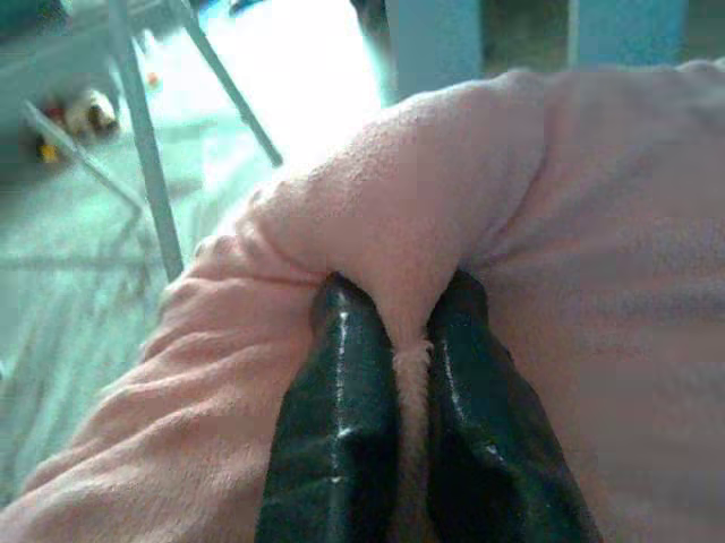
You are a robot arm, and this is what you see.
- point [385, 384] depth from viewpoint: 63 millimeters
- point [452, 120] range from camera: 94 millimeters
- point [613, 225] range from camera: 101 millimeters
- nearer to lens (point [580, 182] / point [378, 256]): point [378, 256]
- distance camera to point [423, 375]: 65 millimeters
- point-to-point distance point [580, 182]–point [30, 492]: 132 millimeters
- point [30, 492] depth: 90 millimeters
